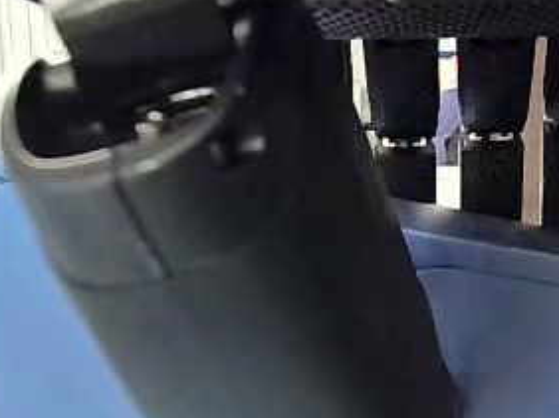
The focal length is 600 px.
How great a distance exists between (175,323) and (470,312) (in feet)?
0.23

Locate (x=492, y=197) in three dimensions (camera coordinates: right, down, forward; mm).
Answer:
(48, -2, 129)

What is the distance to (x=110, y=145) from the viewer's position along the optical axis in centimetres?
6.2

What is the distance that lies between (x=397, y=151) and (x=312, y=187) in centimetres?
7.5

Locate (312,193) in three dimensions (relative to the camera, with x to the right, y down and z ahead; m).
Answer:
(0.003, -0.002, 0.058)

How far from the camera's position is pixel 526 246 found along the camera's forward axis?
0.11 metres

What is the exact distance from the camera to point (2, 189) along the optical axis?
130mm

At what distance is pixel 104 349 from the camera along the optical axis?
6.7 cm

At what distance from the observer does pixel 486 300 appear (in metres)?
0.11

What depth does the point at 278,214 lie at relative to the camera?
5.7 centimetres

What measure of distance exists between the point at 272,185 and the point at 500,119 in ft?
0.29

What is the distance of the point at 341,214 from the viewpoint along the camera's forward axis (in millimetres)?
61

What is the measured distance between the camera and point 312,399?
0.217 feet

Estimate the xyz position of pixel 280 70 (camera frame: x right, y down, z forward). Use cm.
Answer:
(0.0, -1.3, 5.6)

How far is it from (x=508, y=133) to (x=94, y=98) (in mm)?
96

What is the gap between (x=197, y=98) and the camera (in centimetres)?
5.8

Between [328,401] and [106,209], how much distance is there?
3.1 cm

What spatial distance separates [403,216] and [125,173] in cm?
7.3
